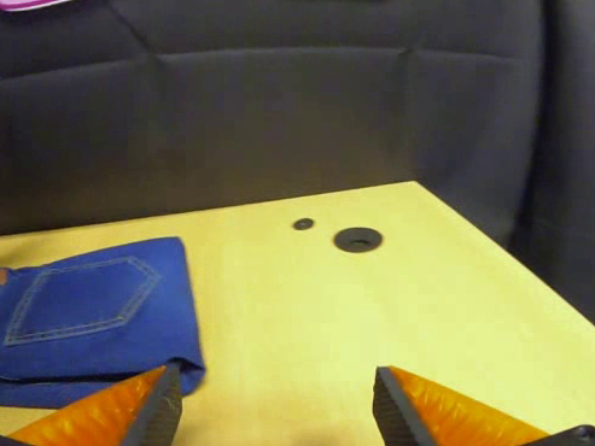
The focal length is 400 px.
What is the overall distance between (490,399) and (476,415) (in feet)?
0.448

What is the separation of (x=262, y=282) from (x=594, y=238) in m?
0.492

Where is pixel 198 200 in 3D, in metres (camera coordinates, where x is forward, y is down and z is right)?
(0.477, -0.032, -0.125)

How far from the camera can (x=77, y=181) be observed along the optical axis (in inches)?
16.49

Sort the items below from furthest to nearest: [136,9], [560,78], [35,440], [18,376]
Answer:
[560,78]
[136,9]
[18,376]
[35,440]

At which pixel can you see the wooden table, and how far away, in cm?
(408, 306), 29.8 cm

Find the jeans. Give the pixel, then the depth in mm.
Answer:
(34, 330), 241 mm

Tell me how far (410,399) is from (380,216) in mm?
336

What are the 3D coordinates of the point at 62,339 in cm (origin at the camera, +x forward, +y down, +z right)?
(23.6, 10.1, -17.1)

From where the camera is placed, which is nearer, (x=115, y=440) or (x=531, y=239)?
(x=115, y=440)

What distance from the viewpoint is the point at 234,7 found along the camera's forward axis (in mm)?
342

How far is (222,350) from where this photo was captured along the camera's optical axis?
0.883 ft

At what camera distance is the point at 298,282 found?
34.0 centimetres

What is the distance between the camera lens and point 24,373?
0.211m

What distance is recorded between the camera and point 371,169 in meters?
0.497

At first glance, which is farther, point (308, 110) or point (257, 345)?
point (308, 110)

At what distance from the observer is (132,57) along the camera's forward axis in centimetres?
34.5

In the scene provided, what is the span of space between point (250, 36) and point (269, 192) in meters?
0.218

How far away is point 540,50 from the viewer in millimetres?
453
